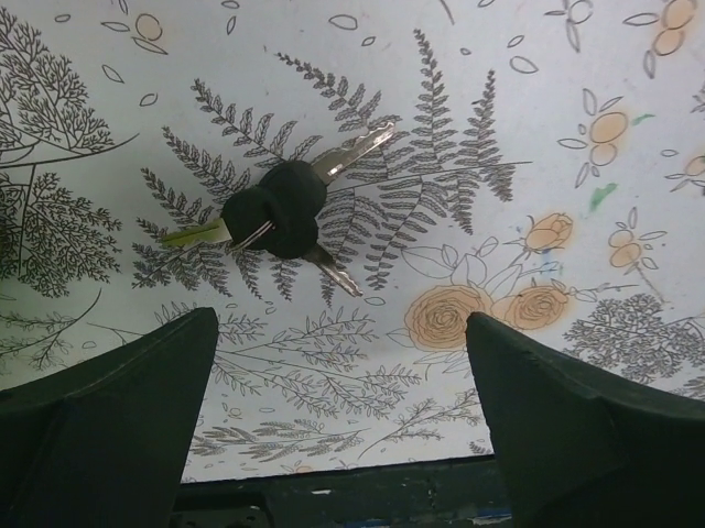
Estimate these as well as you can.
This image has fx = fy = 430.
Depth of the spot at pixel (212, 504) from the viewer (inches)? 11.1
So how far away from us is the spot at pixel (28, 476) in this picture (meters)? 0.062
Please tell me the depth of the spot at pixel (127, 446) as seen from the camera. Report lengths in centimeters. 8.9
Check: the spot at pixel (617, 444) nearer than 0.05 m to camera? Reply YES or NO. NO
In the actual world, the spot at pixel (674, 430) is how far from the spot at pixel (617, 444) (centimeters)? 1.3
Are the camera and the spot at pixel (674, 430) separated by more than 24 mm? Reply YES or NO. YES
